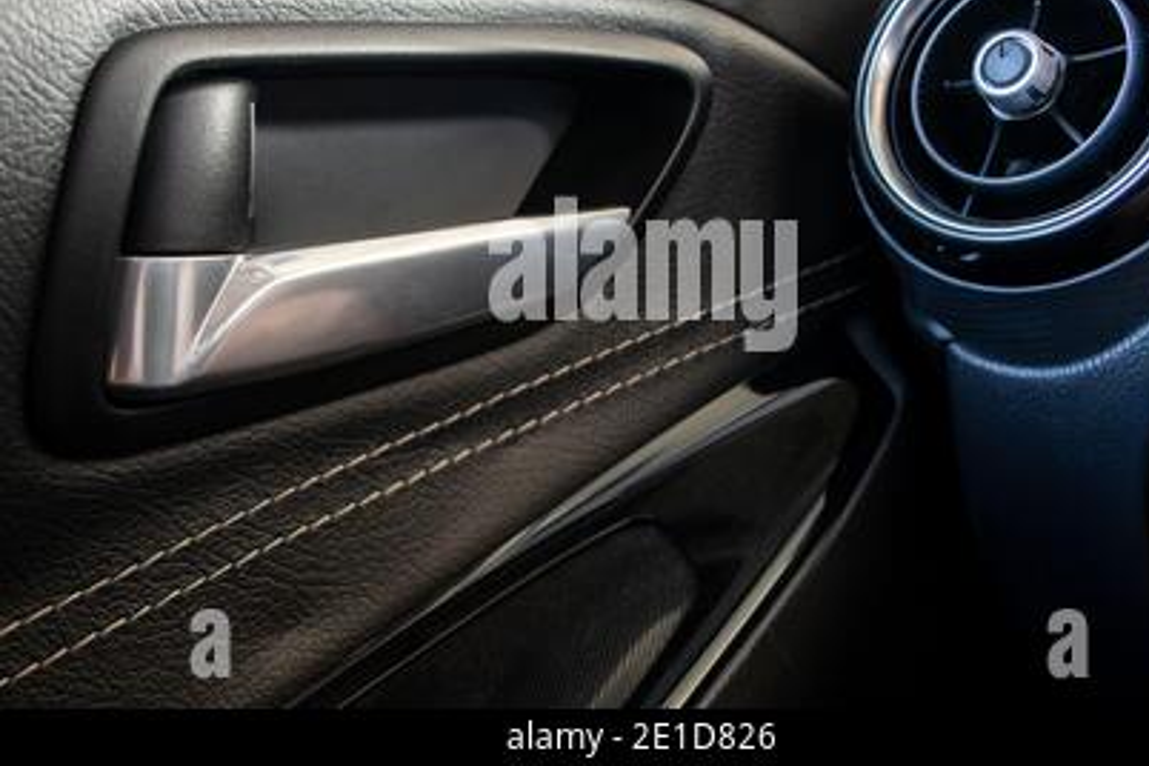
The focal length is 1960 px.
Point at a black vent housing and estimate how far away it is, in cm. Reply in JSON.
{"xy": [1078, 124], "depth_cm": 48.7}
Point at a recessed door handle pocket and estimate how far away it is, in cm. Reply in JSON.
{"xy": [324, 210], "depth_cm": 45.7}
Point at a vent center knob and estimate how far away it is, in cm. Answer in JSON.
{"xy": [1018, 72], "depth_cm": 48.0}
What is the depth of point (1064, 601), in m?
0.528
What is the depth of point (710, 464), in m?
0.511
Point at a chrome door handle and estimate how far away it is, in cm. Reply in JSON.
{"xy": [304, 301], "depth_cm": 43.6}
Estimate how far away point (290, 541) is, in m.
0.446
